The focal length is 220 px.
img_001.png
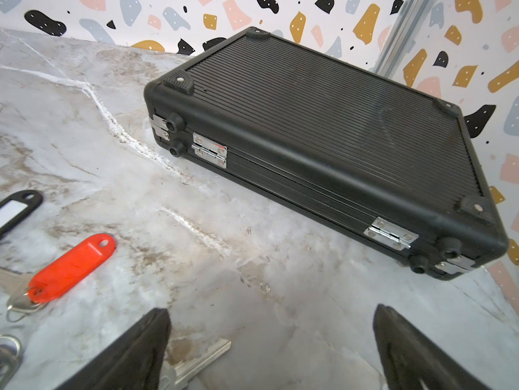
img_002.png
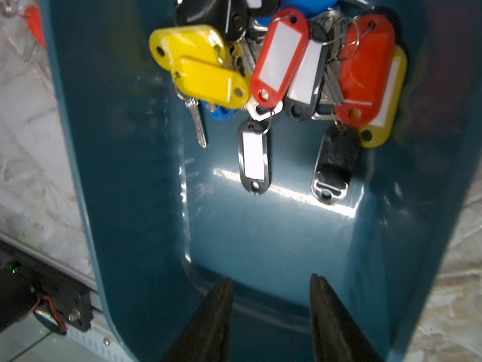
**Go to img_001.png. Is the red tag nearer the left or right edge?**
left

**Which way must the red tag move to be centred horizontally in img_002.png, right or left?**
right

